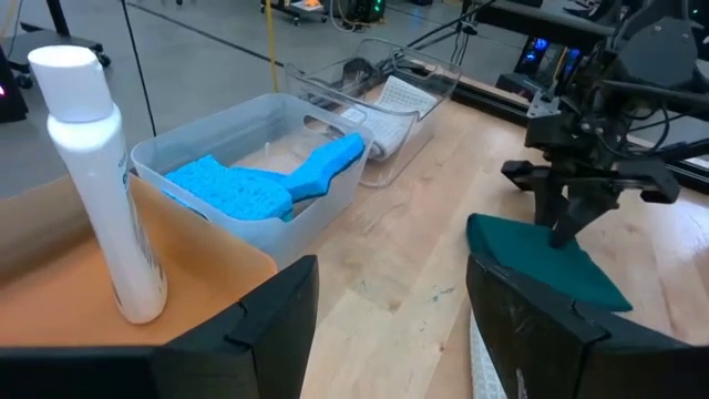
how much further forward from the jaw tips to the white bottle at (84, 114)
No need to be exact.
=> 77 millimeters
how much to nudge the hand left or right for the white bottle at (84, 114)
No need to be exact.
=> 141 millimeters left
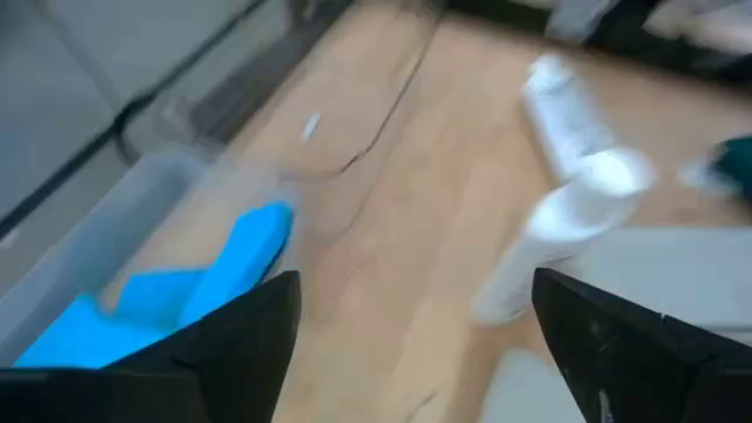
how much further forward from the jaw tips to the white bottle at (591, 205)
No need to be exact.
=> 77 millimeters
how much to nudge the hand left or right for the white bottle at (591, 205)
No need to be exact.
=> 92 millimeters right
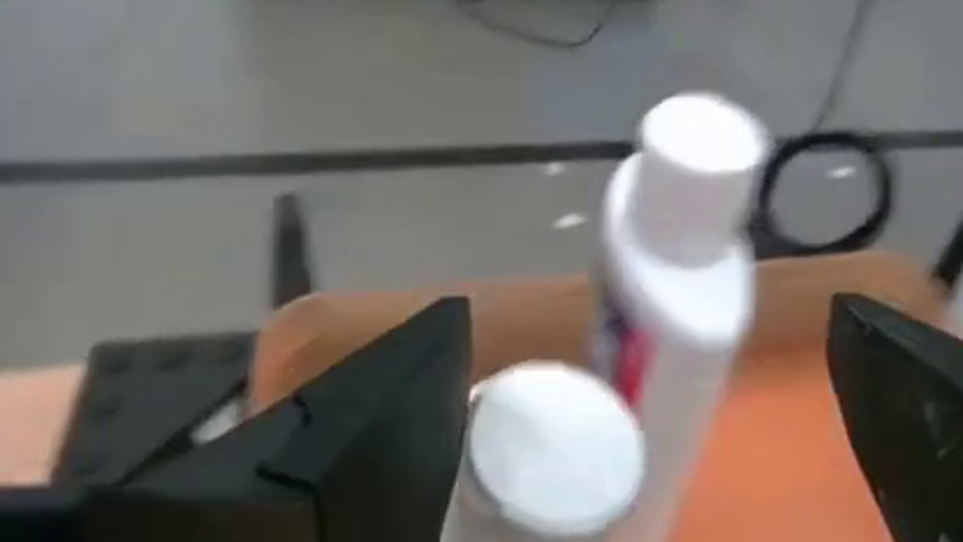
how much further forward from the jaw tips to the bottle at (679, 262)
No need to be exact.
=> 62 millimeters
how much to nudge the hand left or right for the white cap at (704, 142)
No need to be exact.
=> 18 millimeters right
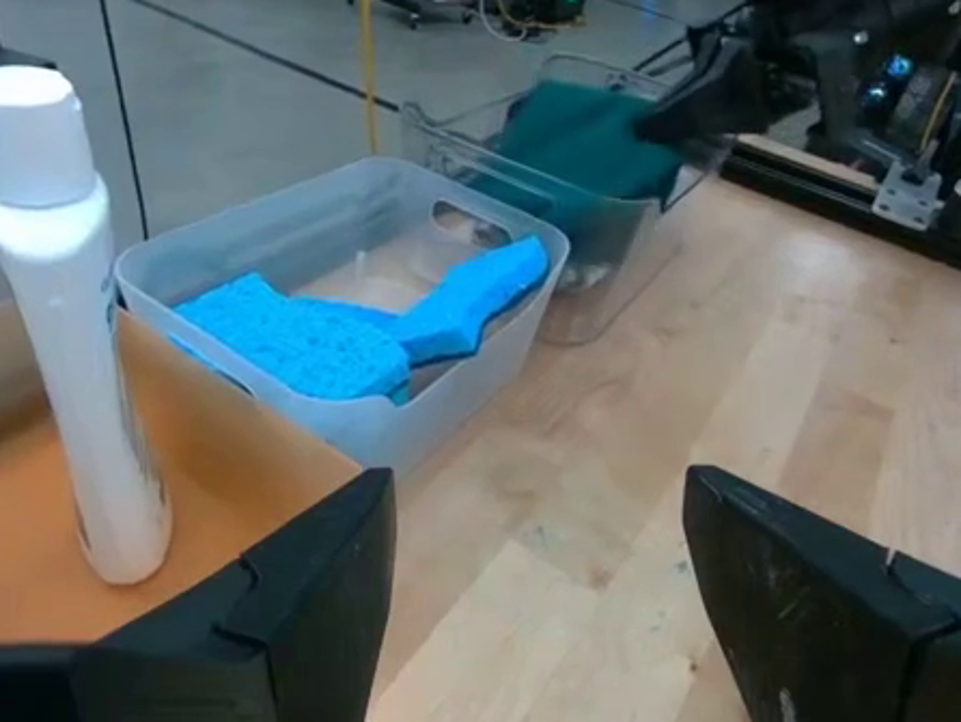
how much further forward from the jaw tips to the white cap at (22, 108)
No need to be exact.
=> 81 millimeters
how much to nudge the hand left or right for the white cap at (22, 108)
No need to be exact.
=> 119 millimeters left
